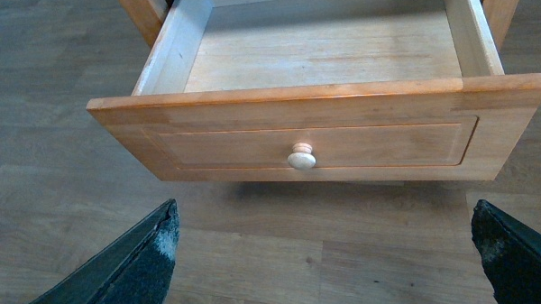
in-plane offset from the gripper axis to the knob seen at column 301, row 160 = Right 2 mm and down 113 mm.
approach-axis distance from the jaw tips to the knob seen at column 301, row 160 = 184 mm.
